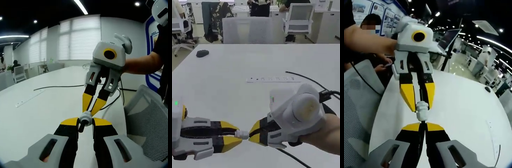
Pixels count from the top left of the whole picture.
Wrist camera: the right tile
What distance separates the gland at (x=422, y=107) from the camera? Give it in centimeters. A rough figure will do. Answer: Around 11 cm
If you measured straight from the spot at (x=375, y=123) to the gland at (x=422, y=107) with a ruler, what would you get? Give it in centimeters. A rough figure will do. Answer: Around 20 cm
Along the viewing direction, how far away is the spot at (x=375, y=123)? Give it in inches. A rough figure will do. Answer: Around 7 in
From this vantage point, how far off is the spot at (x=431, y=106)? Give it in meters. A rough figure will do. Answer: Around 0.13 m
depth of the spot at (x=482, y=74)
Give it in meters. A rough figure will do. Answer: Around 2.99 m
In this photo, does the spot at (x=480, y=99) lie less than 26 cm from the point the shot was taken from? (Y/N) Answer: N
